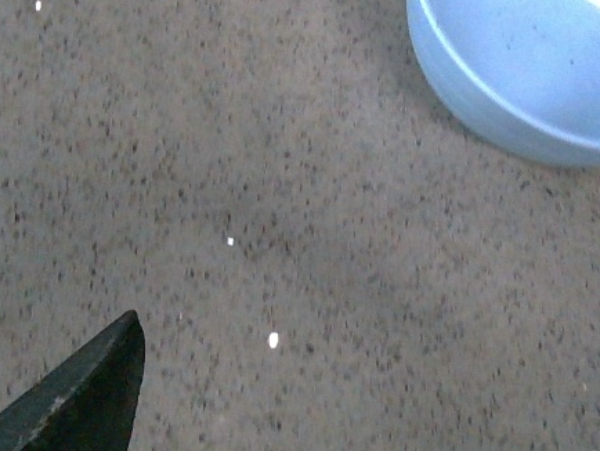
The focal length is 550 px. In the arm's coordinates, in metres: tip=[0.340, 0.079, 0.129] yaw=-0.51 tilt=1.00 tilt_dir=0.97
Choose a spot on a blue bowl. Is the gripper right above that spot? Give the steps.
Blue bowl: pixel (584, 22)
Where the gripper would land: (292, 401)
Offset right in the picture ≈ 0.130 m
Offset up in the picture ≈ 0.171 m
Picture right, in the arm's axes = (cos(yaw), sin(yaw)) = (cos(-0.51), sin(-0.51)) = (0.873, -0.488)
Picture up, in the arm's axes = (-sin(yaw), cos(yaw)) = (0.488, 0.873)
Move = offset right × picture right + offset up × picture up = 0.130 × (0.873, -0.488) + 0.171 × (0.488, 0.873) = (0.197, 0.086) m
Goal = tip + move = (0.340, 0.079) + (0.197, 0.086) = (0.537, 0.165) m
Length of the move = √(0.197² + 0.086²) = 0.215 m
Lined up (within 0.02 m)? 0.215 ≥ 0.02, so no
